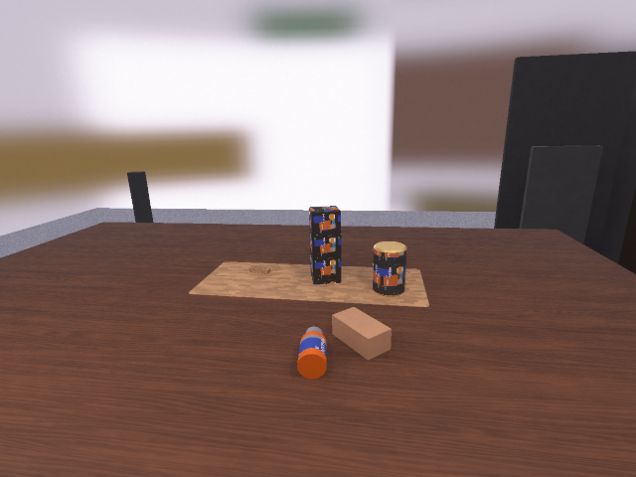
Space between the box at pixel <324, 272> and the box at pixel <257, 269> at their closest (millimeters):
112
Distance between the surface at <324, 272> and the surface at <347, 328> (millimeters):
263
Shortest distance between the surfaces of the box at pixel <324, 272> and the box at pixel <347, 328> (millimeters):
200
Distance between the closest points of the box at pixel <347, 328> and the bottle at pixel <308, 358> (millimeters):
34
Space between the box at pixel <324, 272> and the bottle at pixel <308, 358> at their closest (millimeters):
254
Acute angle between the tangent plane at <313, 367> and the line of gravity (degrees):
0
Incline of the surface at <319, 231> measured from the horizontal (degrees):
90
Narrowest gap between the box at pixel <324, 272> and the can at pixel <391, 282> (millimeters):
80
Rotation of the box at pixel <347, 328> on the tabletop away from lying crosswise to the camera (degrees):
56
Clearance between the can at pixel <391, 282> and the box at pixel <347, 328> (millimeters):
142
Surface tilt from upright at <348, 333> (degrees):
1
